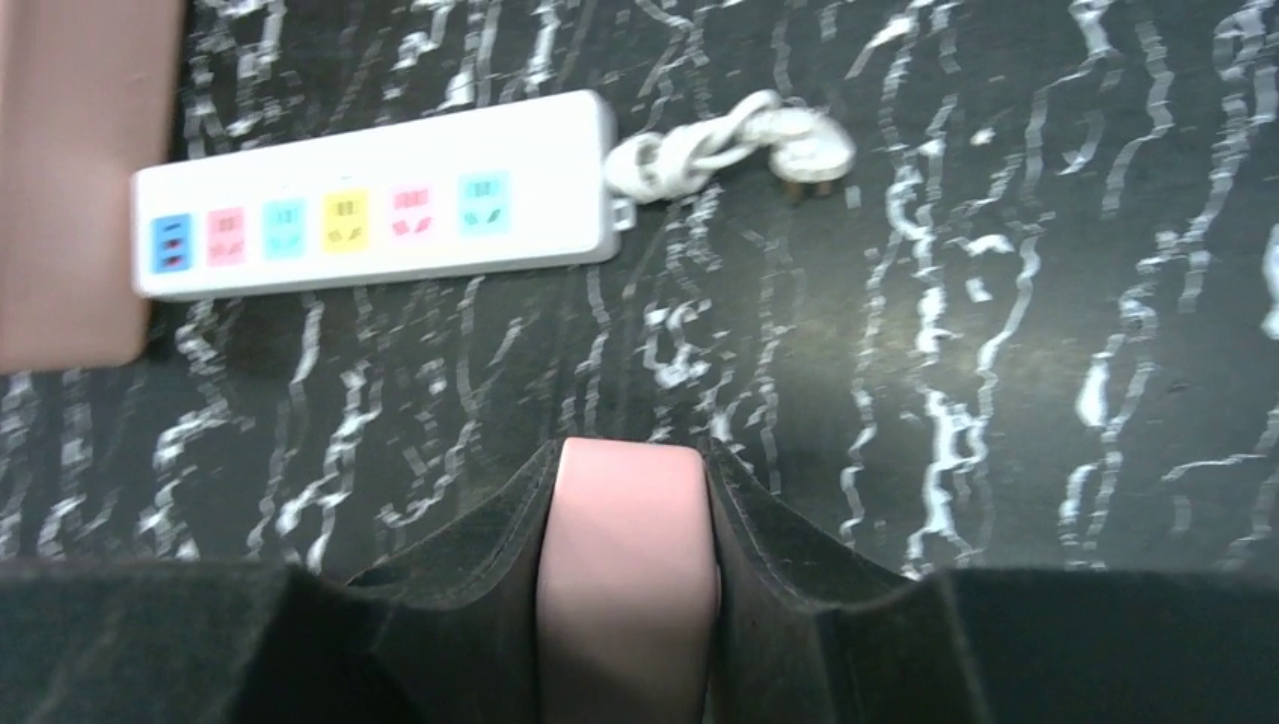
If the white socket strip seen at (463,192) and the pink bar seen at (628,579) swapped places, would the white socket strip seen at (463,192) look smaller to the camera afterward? no
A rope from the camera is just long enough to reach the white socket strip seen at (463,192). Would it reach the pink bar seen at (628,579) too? yes
